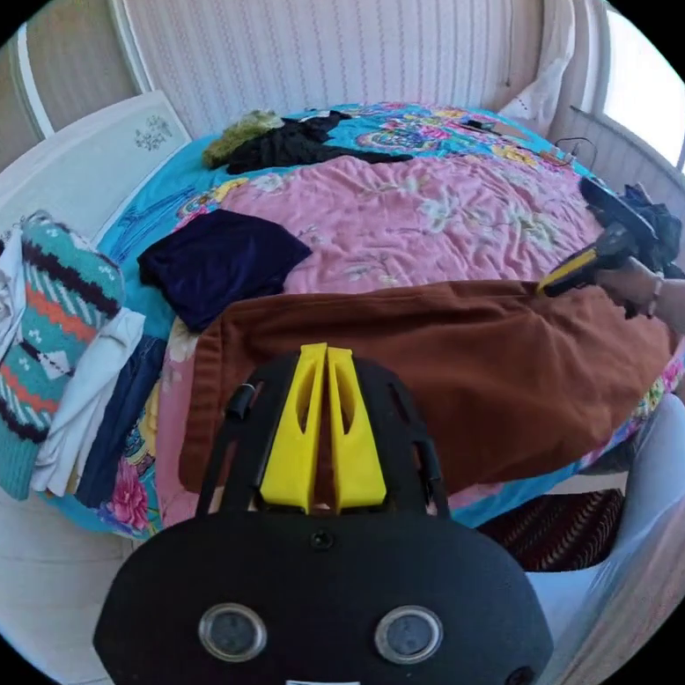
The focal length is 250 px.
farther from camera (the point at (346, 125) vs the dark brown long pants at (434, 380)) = point at (346, 125)
